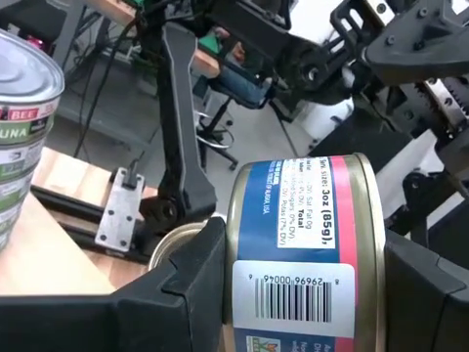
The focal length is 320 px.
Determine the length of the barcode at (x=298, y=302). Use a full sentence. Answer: End to end, the barcode at (x=298, y=302) spans about 20 mm.
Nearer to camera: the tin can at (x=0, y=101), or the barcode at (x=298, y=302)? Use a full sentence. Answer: Depth-wise, of the tin can at (x=0, y=101) and the barcode at (x=298, y=302), the nearer is the barcode.
